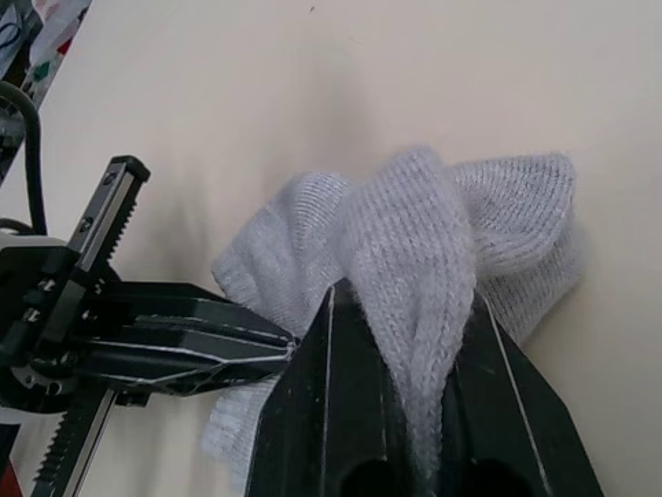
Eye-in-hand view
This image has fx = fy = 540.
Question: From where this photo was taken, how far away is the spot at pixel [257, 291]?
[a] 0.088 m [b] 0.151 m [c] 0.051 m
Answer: b

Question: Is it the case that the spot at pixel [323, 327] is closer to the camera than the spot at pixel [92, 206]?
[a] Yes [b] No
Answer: a

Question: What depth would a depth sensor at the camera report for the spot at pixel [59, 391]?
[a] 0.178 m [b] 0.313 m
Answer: a

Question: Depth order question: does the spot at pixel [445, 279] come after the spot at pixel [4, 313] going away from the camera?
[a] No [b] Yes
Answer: a

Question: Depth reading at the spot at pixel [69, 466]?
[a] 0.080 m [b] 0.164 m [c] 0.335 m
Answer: b

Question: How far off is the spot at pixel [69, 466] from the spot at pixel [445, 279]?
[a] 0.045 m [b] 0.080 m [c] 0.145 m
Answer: c

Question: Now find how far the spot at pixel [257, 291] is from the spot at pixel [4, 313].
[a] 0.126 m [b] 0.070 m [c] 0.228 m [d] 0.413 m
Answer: b

